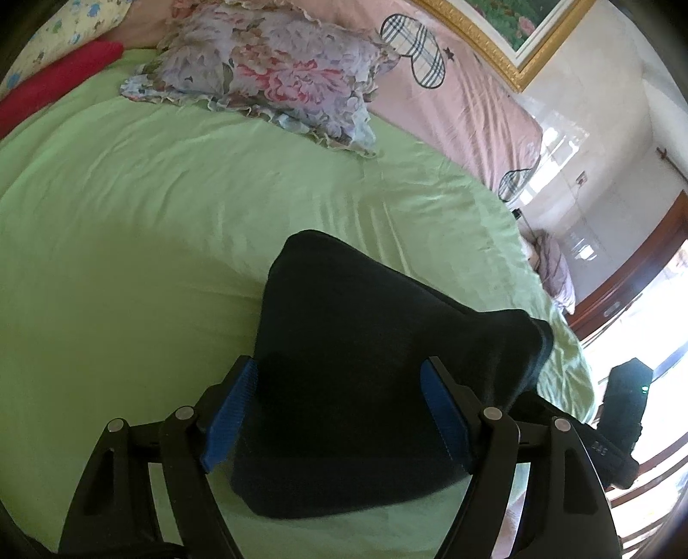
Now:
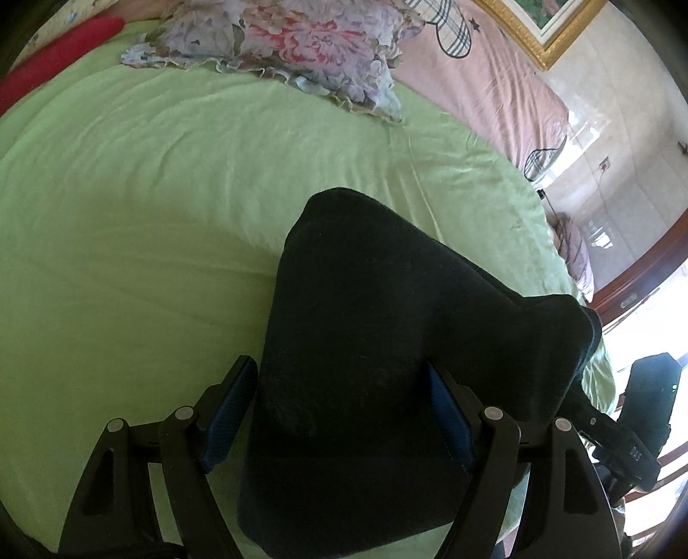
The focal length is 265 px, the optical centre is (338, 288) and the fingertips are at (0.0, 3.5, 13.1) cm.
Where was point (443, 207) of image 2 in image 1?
[411, 234]
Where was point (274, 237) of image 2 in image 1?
[258, 268]
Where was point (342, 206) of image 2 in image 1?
[316, 244]
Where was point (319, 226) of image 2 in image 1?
[296, 260]
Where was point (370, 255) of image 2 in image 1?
[341, 283]
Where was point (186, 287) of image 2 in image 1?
[188, 305]
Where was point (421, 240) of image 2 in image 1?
[380, 270]
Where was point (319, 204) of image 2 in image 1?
[296, 242]
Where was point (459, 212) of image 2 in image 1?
[426, 237]
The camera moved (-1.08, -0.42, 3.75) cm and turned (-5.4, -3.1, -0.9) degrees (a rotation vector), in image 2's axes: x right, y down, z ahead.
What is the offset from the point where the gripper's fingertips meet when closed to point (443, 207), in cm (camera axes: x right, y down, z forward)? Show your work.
Same point in image 1: (411, 234)
Lens distortion: too large to triangulate
Estimated depth ≈ 29.0 cm
Right of the camera ≈ 12.7 cm
Down from the camera ≈ -9.7 cm
From the fingertips = (right, down, depth) − fingertips = (12.7, -9.7, 29.0) − (0.0, 3.5, 13.1) = (12.7, -13.2, 15.9) cm
Between the fingers? no
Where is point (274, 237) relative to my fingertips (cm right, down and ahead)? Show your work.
Same point in image 1: (258, 268)
Lens distortion: small
Without the rotation = (258, 268) rotated by (5.4, 3.1, 0.9) degrees = (273, 242)
Shift in y = 242 − 237 = 5 px, too small to triangulate
Estimated depth ≈ 16.6 cm
Right of the camera = (x − centre x) × depth / focal length = (274 − 338) × 16.6 / 265 = -4.0 cm
Down from the camera = (y − centre y) × depth / focal length = (237 − 288) × 16.6 / 265 = -3.2 cm
From the fingertips = (right, down, depth) − fingertips = (-4.0, -3.2, 16.6) − (0.0, 3.5, 13.1) = (-4.0, -6.7, 3.5) cm
Between the fingers? no
